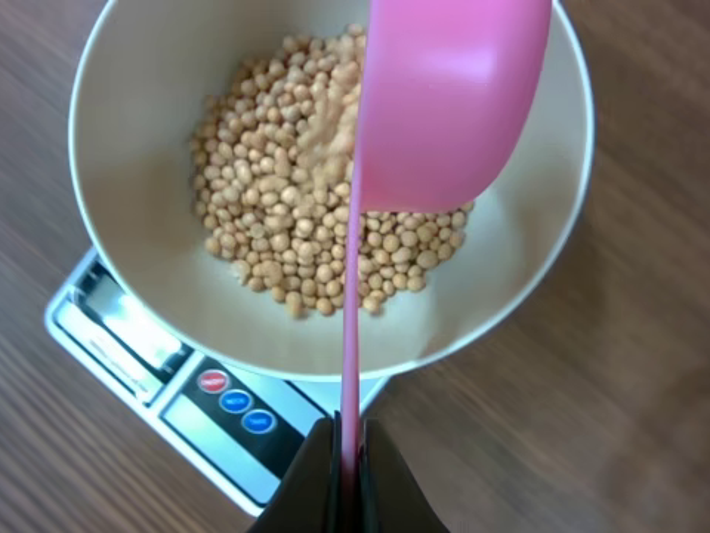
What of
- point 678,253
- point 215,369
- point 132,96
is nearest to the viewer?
point 132,96

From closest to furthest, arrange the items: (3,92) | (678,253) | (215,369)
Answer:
(215,369), (678,253), (3,92)

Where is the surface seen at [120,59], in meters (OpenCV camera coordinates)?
(-0.083, -0.073, 0.168)

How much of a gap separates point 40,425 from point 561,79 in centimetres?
28.6

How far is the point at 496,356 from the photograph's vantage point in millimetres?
243

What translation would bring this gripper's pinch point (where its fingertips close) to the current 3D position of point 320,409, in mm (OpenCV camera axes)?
(-15, 31, 127)

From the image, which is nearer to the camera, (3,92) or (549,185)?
(549,185)

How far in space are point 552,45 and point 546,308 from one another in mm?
133

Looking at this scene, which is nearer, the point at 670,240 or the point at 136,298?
the point at 136,298

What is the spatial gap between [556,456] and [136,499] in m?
0.21

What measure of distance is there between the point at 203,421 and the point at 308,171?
0.13 m

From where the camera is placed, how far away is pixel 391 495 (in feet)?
0.21

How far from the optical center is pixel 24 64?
27.0cm

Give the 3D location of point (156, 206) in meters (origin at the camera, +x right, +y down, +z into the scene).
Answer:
(-0.080, -0.024, 0.191)

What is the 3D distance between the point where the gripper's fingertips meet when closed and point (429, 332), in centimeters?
7.7

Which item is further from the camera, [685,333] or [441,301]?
[685,333]

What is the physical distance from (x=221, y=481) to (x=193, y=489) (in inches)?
1.00

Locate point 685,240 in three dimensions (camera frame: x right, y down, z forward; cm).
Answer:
(17.1, -1.3, 24.8)

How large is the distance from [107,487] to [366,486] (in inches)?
9.03

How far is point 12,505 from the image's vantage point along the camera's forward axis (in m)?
0.24

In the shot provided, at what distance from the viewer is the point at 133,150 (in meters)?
0.18

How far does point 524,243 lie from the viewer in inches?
6.49

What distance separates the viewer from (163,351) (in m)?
0.23

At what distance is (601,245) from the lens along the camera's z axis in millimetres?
249

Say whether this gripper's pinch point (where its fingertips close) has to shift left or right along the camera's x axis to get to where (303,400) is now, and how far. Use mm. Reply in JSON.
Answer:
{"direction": "left", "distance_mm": 22}

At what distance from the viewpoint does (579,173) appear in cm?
14.9

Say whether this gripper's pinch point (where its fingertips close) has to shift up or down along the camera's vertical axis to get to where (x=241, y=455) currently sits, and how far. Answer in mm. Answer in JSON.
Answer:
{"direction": "down", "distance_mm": 54}
